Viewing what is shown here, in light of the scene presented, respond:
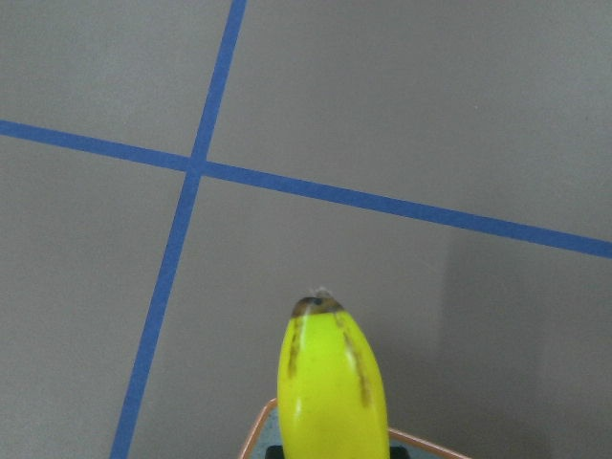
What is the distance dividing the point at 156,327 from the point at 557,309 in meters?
0.24

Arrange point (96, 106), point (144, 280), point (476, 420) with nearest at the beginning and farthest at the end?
1. point (476, 420)
2. point (144, 280)
3. point (96, 106)

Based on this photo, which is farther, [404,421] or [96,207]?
[96,207]

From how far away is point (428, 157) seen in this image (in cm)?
28.2

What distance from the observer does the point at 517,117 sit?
0.28 meters

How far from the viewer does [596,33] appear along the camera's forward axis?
29.2 cm

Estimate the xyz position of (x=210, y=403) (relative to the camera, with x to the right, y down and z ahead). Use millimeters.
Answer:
(-56, 102, 262)

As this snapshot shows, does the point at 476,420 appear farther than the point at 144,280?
No

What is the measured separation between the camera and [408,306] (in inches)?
10.51

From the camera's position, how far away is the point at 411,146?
28.4 cm

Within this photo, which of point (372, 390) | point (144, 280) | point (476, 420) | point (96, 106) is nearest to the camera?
point (372, 390)

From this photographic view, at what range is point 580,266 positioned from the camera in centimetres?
26.7

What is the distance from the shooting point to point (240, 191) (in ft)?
0.93

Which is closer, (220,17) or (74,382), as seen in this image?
(74,382)

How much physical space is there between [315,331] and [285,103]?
184 mm

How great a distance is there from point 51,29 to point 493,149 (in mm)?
310

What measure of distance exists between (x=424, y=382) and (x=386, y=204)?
0.11 meters

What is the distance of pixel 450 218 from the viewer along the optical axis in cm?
27.5

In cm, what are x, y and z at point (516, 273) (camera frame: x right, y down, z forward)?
(12.7, 2.5, 26.8)

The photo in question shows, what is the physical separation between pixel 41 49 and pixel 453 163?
0.29 m

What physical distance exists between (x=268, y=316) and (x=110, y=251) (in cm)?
10.8

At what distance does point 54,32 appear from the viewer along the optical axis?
0.31 meters

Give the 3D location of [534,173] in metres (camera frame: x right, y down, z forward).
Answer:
(0.143, -0.036, 0.278)
